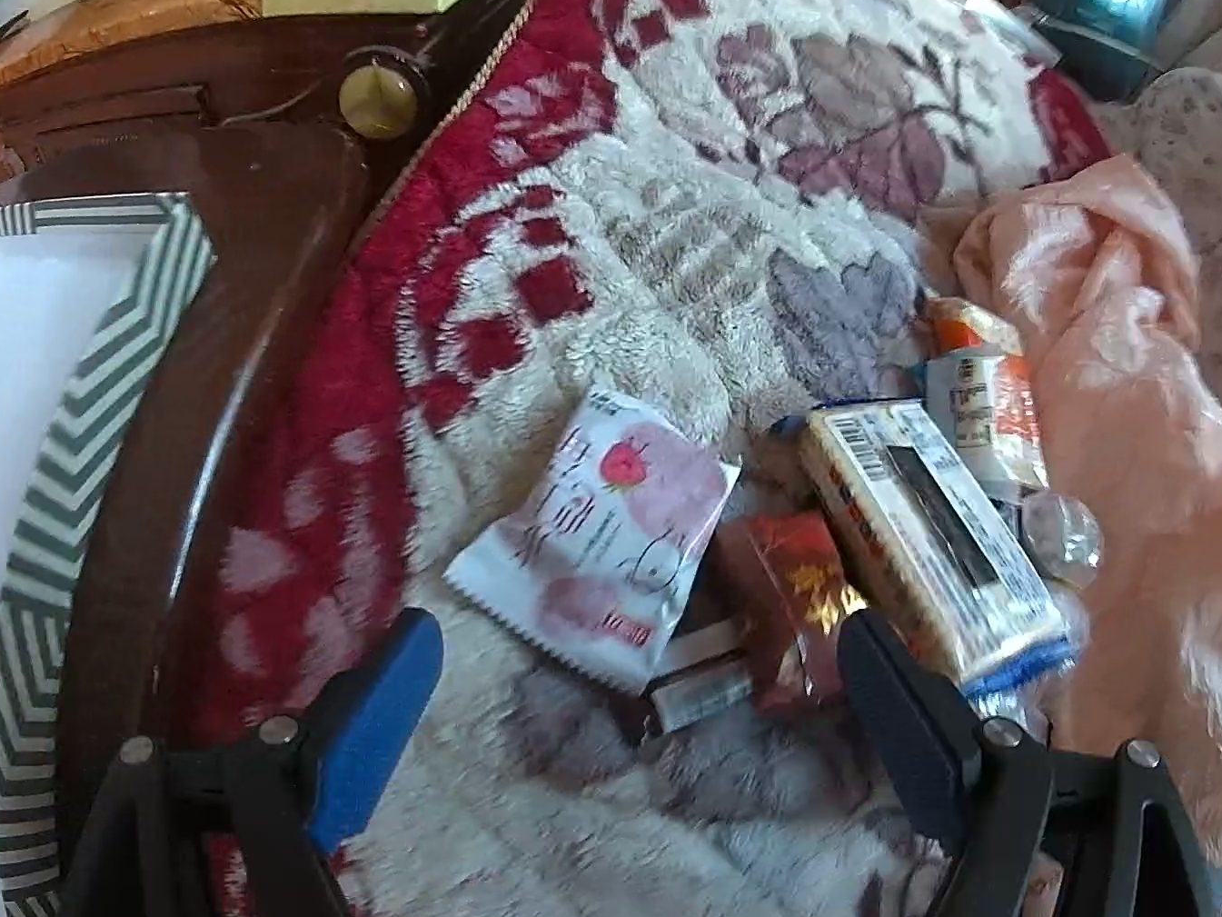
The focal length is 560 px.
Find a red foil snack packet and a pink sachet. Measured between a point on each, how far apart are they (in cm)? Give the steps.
Red foil snack packet: pixel (779, 563), depth ≈ 14.9 cm
Pink sachet: pixel (588, 572), depth ≈ 14.9 cm
Gap across the image ≈ 5.3 cm
Depth gap = 14.9 - 14.9 = 0.0 cm
Straight-line distance = √(gap across the image² + depth gap²) = √(5.3² + 0.0²) = 5.3 cm
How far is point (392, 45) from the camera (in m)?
0.33
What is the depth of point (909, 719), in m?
0.08
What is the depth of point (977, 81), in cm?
28.5
